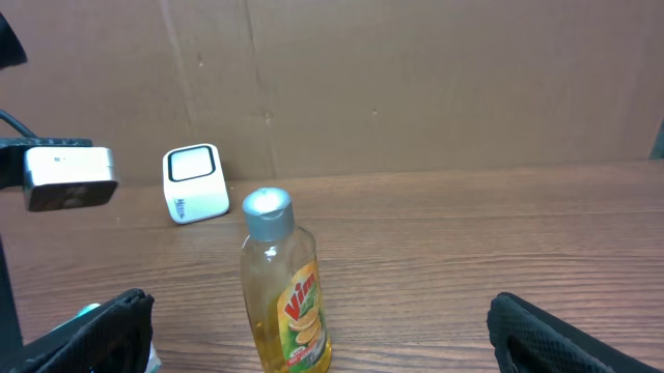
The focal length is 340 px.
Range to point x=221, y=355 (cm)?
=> 30.1 cm.
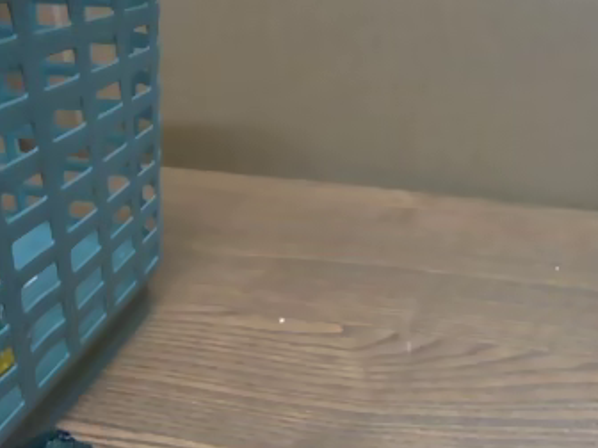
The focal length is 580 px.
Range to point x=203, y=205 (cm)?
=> 59.6 cm.
